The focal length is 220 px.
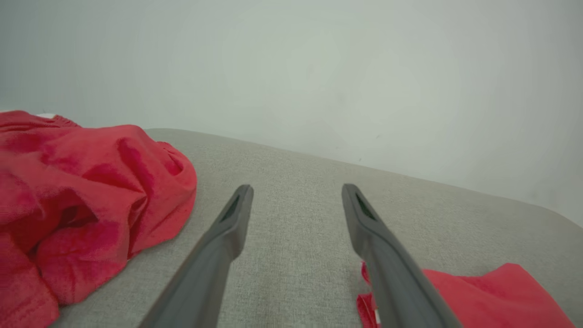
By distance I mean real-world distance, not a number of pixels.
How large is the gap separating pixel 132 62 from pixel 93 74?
0.128 m

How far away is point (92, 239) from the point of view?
5.93 inches

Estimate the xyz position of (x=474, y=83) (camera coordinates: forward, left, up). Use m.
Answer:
(0.622, -0.528, 0.219)

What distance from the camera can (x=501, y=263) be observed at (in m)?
0.262

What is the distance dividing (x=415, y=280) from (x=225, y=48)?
636 millimetres

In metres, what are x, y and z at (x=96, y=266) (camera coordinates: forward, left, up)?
(0.152, 0.137, -0.076)

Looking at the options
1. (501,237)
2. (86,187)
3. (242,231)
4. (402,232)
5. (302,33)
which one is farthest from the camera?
(302,33)

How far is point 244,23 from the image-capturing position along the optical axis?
21.41 inches

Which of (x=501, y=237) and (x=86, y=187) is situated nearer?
(x=86, y=187)

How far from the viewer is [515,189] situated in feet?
2.705

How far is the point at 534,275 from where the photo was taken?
0.838 ft

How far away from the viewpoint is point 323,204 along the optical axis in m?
0.284

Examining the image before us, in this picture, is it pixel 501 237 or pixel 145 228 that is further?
pixel 501 237

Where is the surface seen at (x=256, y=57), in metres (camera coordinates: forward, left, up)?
(0.583, 0.091, 0.267)

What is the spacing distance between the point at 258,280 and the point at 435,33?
0.695 m

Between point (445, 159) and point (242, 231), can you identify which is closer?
point (242, 231)

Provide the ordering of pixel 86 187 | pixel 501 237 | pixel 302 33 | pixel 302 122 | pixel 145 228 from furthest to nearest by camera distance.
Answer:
1. pixel 302 122
2. pixel 302 33
3. pixel 501 237
4. pixel 145 228
5. pixel 86 187

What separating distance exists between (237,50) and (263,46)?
2.58 inches

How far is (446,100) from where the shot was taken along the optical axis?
2.121 ft

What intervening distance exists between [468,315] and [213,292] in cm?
24.7

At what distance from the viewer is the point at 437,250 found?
0.255 meters

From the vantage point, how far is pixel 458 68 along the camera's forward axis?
1.975 ft

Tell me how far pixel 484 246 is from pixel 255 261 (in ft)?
0.989
